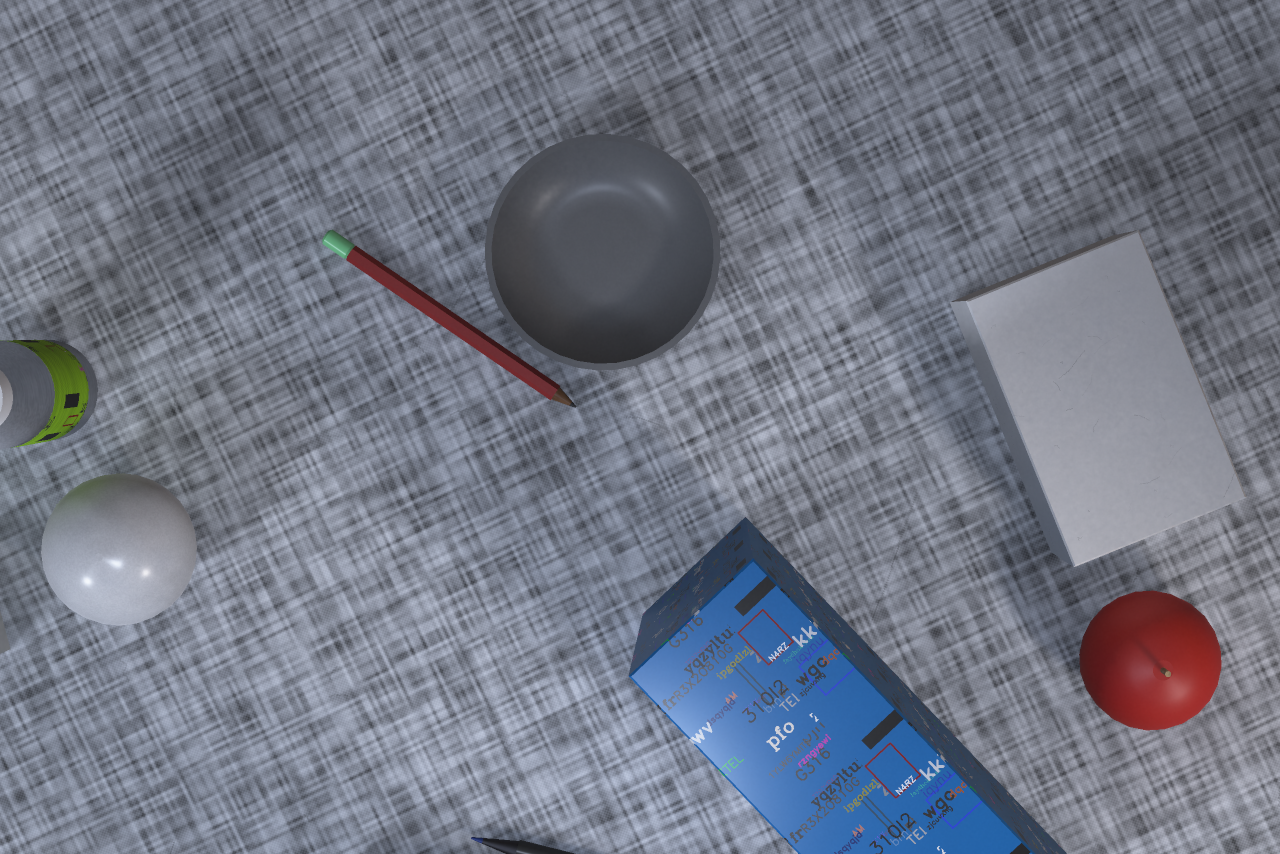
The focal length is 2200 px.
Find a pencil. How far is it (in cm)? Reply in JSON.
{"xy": [445, 317], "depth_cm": 98.5}
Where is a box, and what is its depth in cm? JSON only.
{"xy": [1098, 399], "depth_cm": 92.3}
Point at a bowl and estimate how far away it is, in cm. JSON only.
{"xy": [602, 252], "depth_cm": 98.5}
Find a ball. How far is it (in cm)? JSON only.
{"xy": [119, 549], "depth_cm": 93.6}
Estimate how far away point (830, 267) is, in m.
0.986
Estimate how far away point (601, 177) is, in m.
0.981
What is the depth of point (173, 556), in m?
0.950
